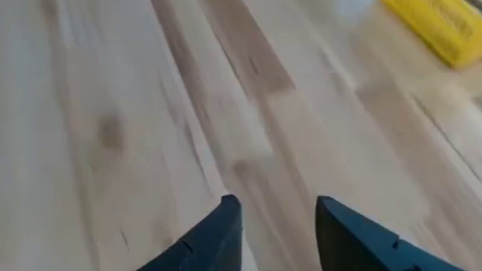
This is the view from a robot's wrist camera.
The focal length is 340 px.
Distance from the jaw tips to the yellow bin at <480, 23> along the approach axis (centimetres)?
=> ~18.4 cm.
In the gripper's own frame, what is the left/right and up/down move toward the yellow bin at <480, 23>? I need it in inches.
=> 6.6 in right / 2.3 in up.
